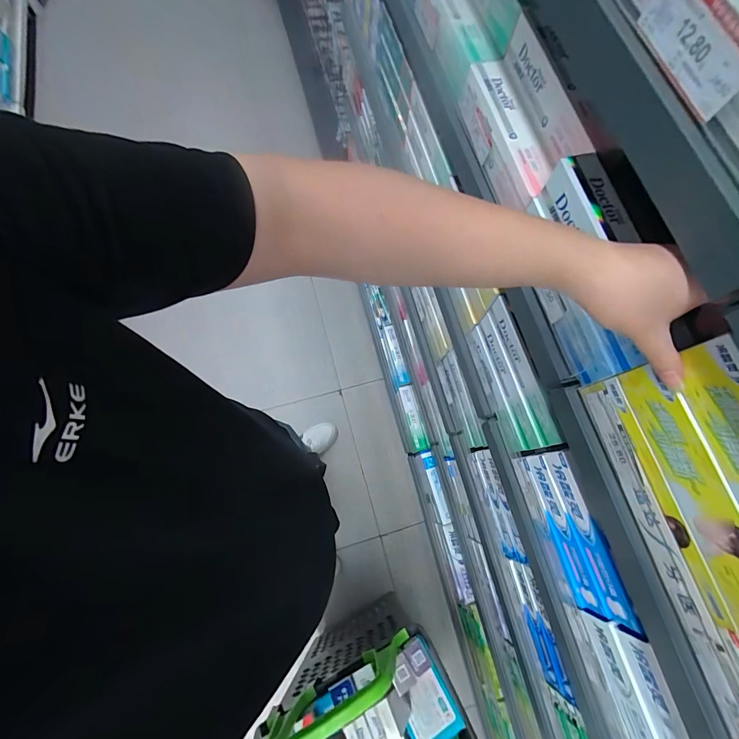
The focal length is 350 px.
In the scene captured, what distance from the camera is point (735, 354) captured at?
26.0 centimetres

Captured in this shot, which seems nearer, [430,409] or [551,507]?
[551,507]

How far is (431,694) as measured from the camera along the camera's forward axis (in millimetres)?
765

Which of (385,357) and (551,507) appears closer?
(551,507)

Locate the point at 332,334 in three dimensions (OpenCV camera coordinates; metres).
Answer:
(-0.159, -0.149, 1.506)

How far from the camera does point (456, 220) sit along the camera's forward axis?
272 mm

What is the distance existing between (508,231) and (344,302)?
119.6cm

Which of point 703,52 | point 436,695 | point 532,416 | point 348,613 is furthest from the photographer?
point 348,613

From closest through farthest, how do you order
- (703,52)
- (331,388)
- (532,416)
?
(703,52) → (532,416) → (331,388)

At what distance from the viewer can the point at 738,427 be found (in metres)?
0.265

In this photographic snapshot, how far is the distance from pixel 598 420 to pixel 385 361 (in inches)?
37.46

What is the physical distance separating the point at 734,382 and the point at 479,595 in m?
0.947

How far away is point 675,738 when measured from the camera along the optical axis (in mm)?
410

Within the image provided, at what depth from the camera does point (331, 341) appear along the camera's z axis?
1.515m

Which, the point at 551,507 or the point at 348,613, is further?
the point at 348,613

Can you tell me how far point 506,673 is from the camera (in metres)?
0.922

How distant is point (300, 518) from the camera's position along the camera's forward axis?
39.3cm

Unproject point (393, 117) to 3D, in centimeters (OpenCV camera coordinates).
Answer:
(6.2, -66.0, 92.8)

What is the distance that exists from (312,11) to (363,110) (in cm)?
77.9

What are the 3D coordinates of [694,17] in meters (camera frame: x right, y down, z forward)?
(0.209, -0.227, 0.228)

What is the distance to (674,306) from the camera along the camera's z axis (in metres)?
0.268

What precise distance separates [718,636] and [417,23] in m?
0.910

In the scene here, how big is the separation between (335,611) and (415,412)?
0.733m
